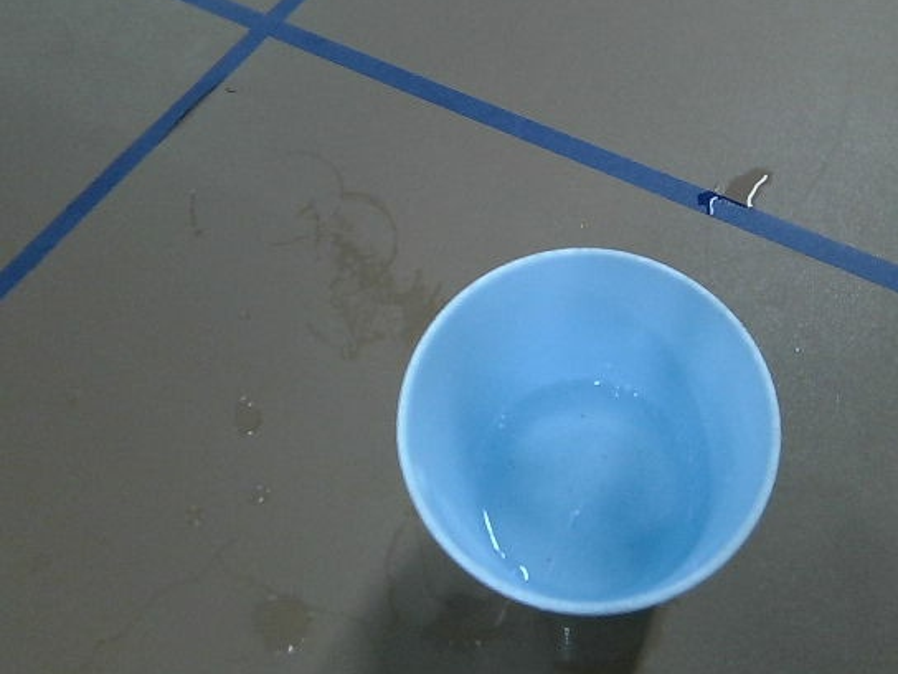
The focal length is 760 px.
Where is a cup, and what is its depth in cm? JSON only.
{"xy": [588, 433], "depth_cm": 22.9}
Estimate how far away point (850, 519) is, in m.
0.222
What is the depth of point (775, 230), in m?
0.271
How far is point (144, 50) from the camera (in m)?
0.332
